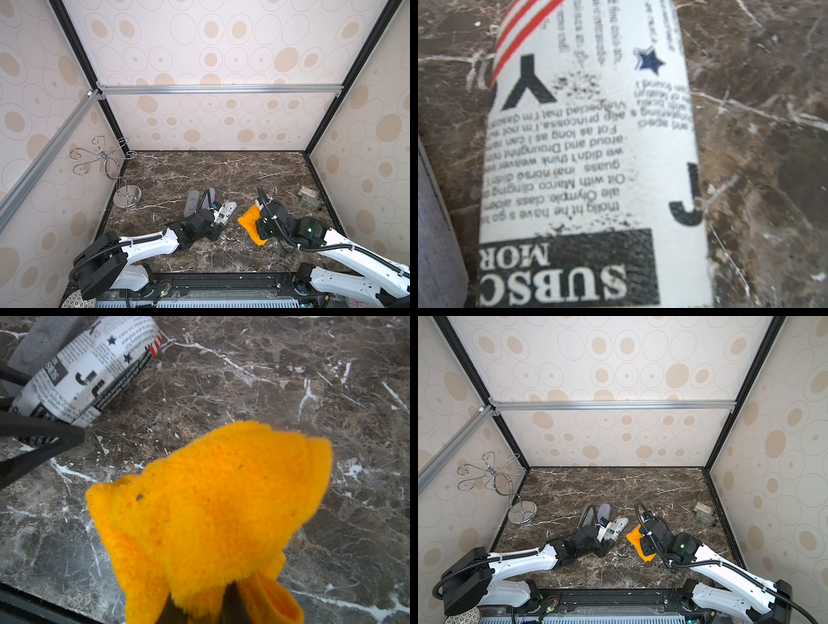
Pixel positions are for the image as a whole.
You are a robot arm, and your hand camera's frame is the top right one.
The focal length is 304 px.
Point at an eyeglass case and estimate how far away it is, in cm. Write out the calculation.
Pixel: (589, 197)
Edge pixels: (480, 211), (703, 211)
Span in the image = 703 - 480 = 223 px
True span ~ 5.8 cm
Distance from the camera = focal length * true span / span in the image = 304 * 5.8 / 223 = 7.9 cm
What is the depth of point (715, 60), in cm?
24.7
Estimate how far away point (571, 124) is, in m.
0.080
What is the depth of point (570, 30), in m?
0.089
